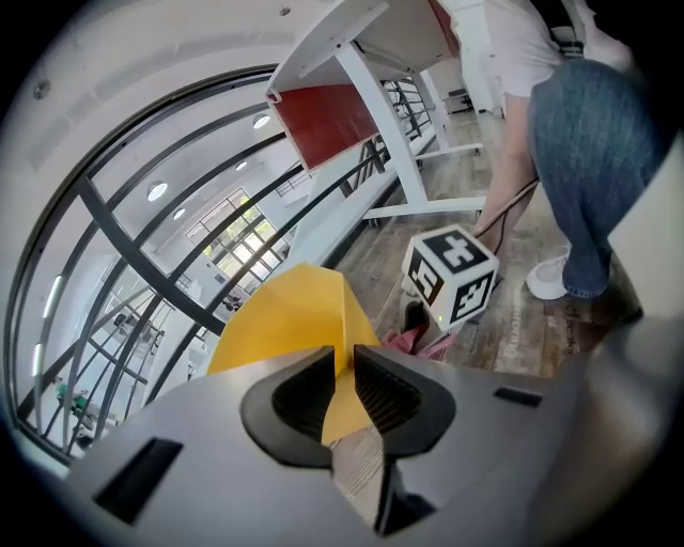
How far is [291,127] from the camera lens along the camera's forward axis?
0.491 metres

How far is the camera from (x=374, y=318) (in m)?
0.438

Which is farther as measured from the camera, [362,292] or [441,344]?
[362,292]

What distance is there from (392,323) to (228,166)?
77.4 centimetres

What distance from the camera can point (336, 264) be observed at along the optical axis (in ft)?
2.321

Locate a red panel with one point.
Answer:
(343, 118)

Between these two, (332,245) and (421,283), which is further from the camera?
(332,245)

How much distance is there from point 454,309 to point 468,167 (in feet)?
3.769

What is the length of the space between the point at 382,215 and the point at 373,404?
747 millimetres

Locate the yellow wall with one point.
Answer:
[284, 310]

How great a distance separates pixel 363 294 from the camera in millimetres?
522

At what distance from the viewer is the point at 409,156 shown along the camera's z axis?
0.440 m

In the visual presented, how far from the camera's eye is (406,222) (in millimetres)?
682

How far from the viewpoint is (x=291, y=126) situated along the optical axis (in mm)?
489

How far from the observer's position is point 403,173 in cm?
49.8

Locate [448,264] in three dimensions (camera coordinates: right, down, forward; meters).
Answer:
(0.091, -0.005, 0.124)

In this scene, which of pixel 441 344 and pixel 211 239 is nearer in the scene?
pixel 441 344

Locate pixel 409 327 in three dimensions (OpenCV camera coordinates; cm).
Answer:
(11.1, 9.6, 24.8)

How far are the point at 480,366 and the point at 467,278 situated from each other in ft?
0.897
